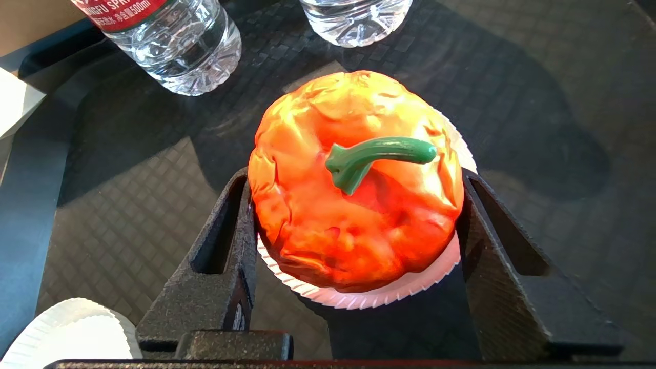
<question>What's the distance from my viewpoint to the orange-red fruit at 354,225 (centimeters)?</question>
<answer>About 9.2 centimeters.</answer>
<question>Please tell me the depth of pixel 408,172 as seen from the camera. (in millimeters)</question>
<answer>90 millimeters or so.</answer>
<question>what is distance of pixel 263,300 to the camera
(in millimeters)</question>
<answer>Roughly 160 millimeters.</answer>
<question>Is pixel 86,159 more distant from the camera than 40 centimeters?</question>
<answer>No.</answer>
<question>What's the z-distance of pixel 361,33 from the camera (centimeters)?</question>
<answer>Close to 19.4 centimeters.</answer>
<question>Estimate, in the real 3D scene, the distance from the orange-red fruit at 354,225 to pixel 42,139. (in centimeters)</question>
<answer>Looks like 26.7 centimeters.</answer>
